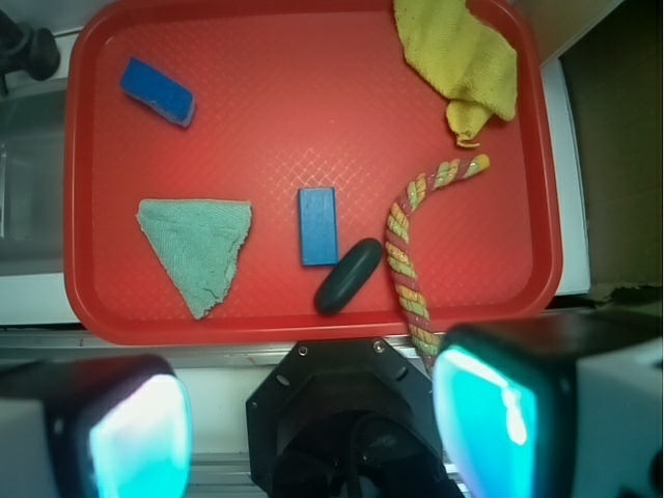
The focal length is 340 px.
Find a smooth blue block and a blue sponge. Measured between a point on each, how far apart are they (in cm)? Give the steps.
Smooth blue block: pixel (319, 225), depth ≈ 27.7 cm
Blue sponge: pixel (156, 91), depth ≈ 27.5 cm
Offset in the image plane ≈ 17.5 cm
Depth offset = 27.7 − 27.5 = 0.2 cm
Distance = √(offset in the image plane² + depth offset²) = √(17.5² + 0.2²) = 17.5 cm
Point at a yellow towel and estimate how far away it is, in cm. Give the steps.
Pixel: (455, 56)
Edge pixels: (425, 80), (501, 34)
Size in the image = √((501 − 425)² + (80 − 34)²) = 89 px
Physical size ≈ 7.1 cm
Distance = focal length × physical size ÷ size in the image = 340 × 7.1 ÷ 89 = 27.1 cm
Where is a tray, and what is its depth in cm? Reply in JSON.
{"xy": [311, 321], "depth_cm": 27.5}
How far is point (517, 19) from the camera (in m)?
0.292
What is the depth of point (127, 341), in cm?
26.8
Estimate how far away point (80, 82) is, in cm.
27.6
